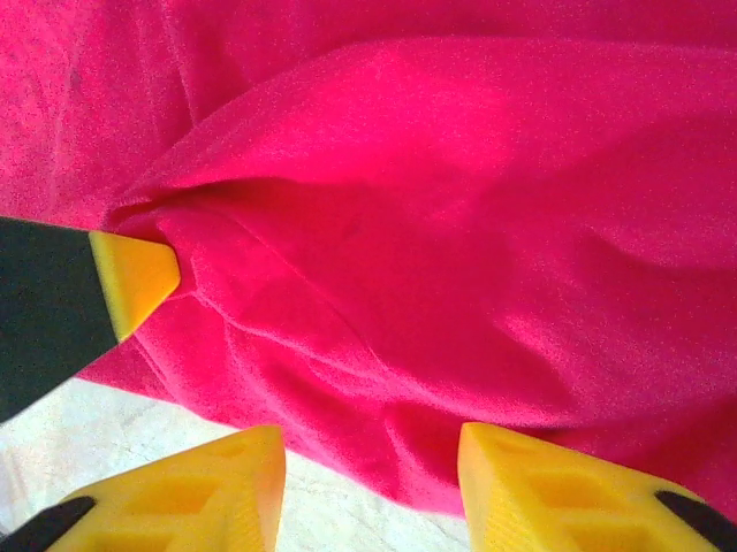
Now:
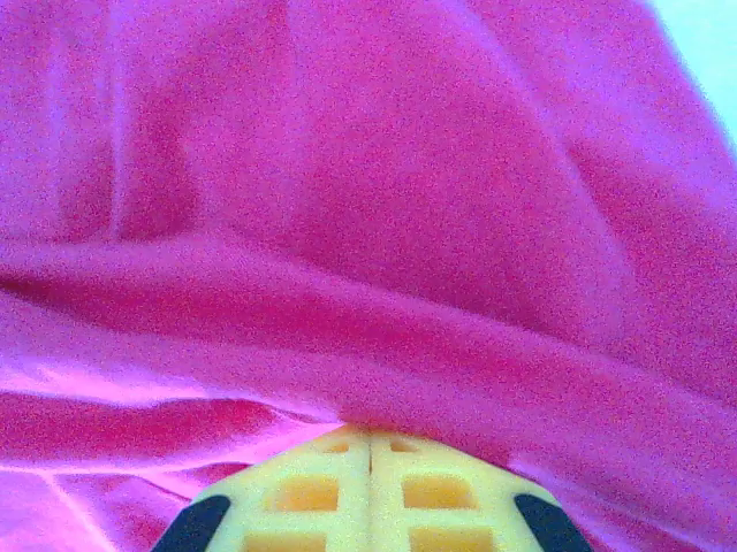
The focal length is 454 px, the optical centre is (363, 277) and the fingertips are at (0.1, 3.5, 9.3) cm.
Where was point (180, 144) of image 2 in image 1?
[224, 47]
